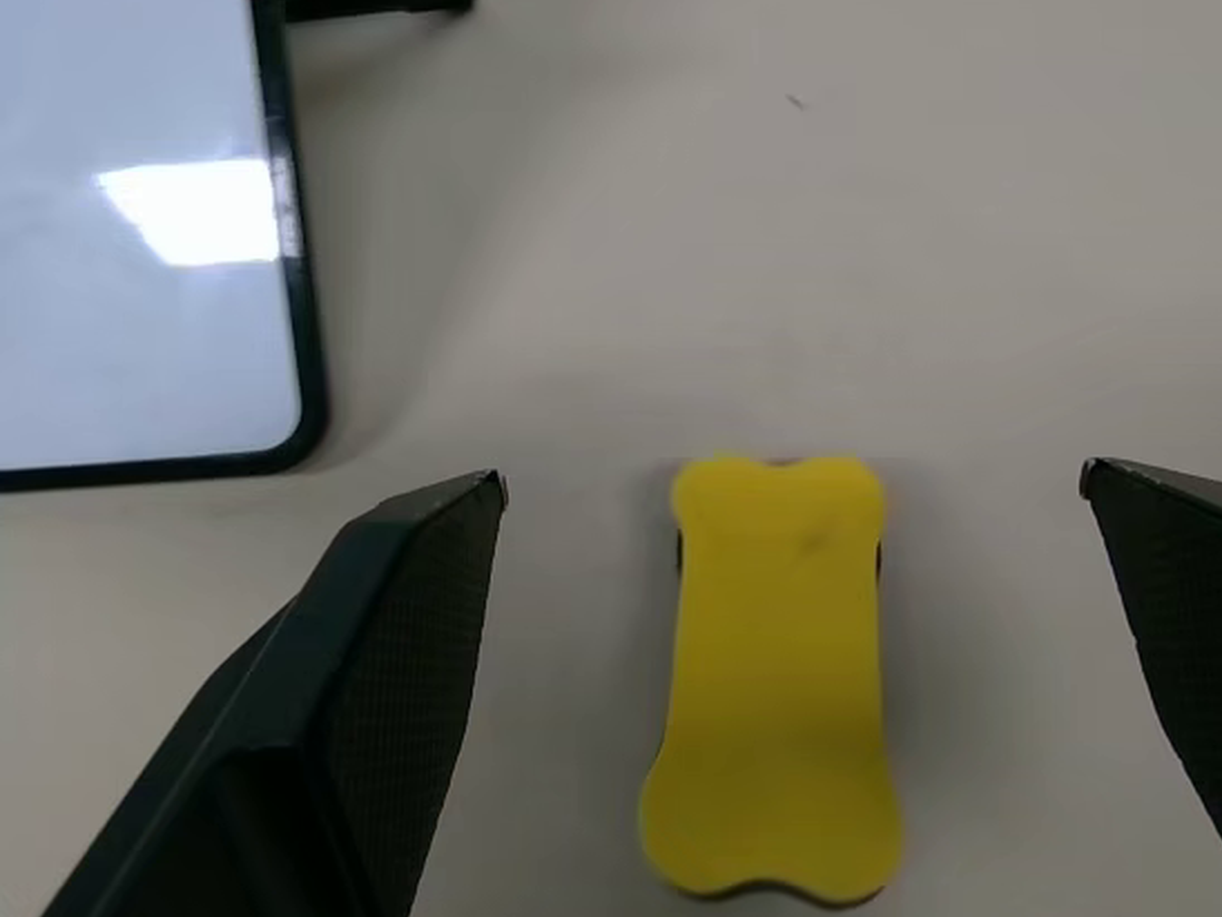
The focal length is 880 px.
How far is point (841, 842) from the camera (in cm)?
12.0
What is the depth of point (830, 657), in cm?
12.9
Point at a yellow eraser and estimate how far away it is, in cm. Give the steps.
Location: (770, 790)
Opposite edges: (770, 465), (770, 884)
Apparent size = 884 − 465 = 419 px
Real size ≈ 6.0 cm
Depth = focal length × real size / apparent size = 880 × 6.0 / 419 = 12.6 cm
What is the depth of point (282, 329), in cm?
14.5
